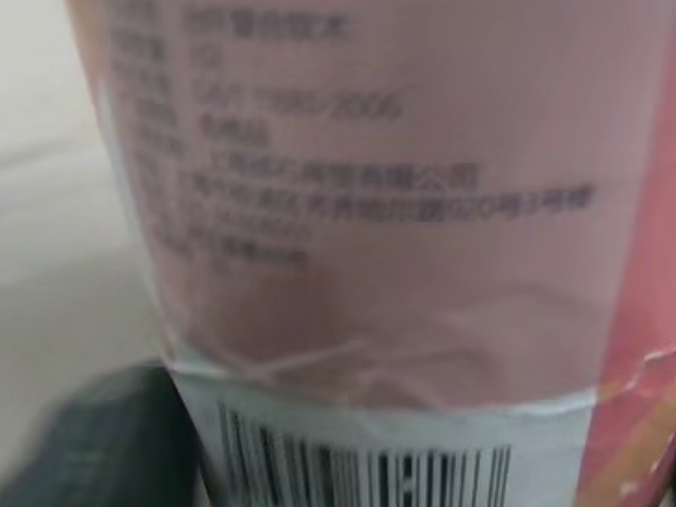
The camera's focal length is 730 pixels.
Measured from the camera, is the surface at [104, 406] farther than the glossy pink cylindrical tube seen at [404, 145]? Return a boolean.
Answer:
true
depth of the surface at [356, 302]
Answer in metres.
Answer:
0.055 metres, roughly.
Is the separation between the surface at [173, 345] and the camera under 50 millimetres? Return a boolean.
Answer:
false
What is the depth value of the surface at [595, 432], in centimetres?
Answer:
It's 6.1 centimetres away.
